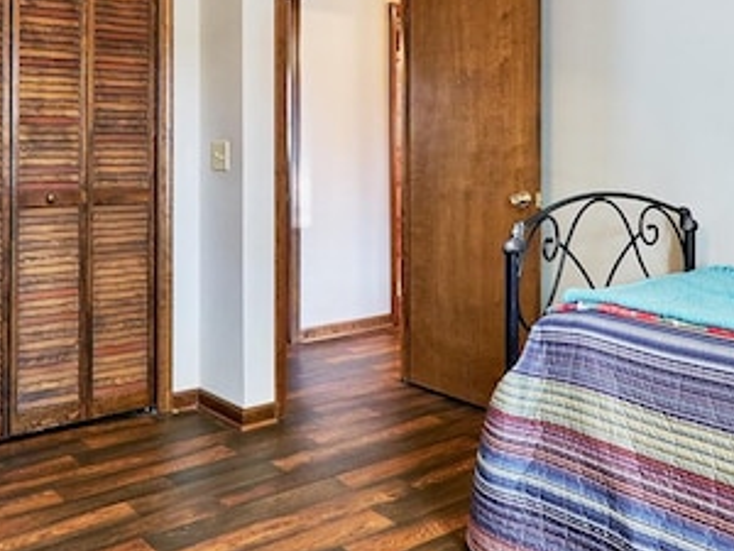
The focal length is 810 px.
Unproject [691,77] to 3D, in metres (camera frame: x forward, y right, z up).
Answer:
(2.79, 1.18, 0.72)

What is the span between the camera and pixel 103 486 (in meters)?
3.01

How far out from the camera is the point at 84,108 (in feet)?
11.2

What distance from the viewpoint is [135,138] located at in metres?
3.57

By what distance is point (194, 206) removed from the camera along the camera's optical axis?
375 cm

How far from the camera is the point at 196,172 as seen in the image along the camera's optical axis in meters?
3.73

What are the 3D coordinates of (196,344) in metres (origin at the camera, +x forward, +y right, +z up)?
(3.85, -0.76, -0.29)

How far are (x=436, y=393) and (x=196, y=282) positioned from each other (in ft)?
4.05

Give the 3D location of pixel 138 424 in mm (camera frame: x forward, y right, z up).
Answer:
(3650, -958, -609)

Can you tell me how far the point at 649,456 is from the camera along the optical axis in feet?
6.31

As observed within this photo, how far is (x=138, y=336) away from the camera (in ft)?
12.2

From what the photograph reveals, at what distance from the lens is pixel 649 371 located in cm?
194

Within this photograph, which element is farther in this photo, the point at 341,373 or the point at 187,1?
the point at 341,373

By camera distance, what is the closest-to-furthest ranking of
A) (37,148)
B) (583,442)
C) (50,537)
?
(583,442) < (50,537) < (37,148)

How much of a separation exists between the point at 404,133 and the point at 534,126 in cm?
85

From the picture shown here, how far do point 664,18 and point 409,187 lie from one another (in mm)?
1534

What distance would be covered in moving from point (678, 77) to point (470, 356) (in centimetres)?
155

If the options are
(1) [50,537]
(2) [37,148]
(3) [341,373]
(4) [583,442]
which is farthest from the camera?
(3) [341,373]

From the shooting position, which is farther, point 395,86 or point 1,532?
point 395,86

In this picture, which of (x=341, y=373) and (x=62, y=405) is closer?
(x=62, y=405)

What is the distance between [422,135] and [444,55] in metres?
0.41

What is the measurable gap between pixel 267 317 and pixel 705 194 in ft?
6.11

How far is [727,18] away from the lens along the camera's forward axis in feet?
8.67
